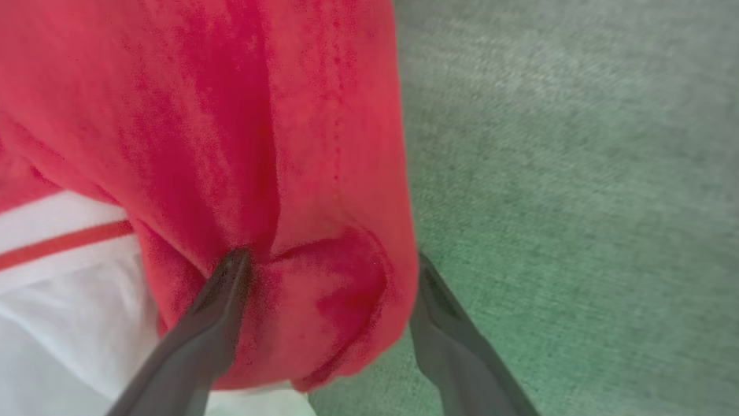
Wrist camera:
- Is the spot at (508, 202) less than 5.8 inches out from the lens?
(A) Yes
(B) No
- A
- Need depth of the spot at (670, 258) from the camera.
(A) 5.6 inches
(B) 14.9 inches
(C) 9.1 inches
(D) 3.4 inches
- D
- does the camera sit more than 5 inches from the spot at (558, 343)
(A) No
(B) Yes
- A
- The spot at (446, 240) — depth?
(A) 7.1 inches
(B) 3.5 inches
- B
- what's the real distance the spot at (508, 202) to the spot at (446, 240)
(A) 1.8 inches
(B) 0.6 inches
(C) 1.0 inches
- B
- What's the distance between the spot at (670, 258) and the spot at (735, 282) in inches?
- 0.6 inches
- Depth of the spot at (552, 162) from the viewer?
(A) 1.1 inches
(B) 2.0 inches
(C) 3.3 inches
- C
